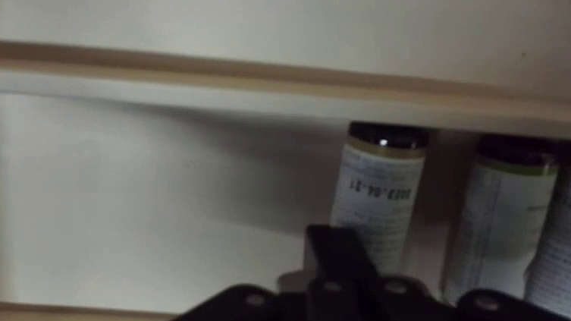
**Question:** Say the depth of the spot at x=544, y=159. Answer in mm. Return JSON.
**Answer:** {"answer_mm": 168}

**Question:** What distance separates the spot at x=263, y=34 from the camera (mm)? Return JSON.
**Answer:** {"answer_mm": 170}

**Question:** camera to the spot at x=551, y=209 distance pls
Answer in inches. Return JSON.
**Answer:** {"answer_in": 7.3}

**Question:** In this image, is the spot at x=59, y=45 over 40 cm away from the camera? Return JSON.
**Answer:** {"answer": false}

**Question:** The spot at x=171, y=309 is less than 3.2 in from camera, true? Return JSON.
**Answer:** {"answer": false}

